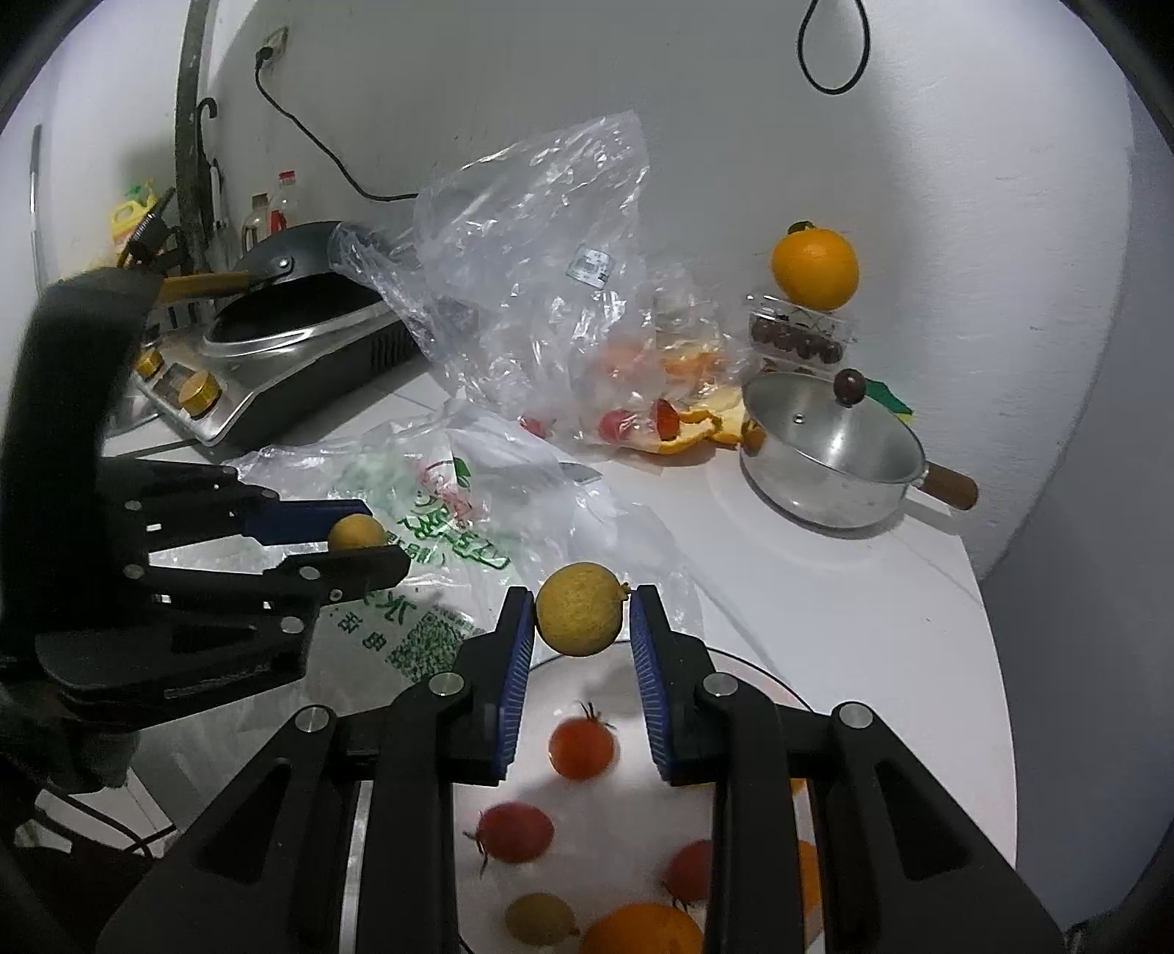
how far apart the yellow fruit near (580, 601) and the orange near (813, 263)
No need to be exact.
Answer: Approx. 420 millimetres
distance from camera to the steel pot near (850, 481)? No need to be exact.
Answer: Approx. 269 millimetres
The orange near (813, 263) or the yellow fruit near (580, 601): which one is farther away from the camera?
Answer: The orange
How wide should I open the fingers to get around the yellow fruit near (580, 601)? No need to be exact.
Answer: Approx. 23 millimetres
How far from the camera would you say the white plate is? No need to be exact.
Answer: Approx. 152 millimetres
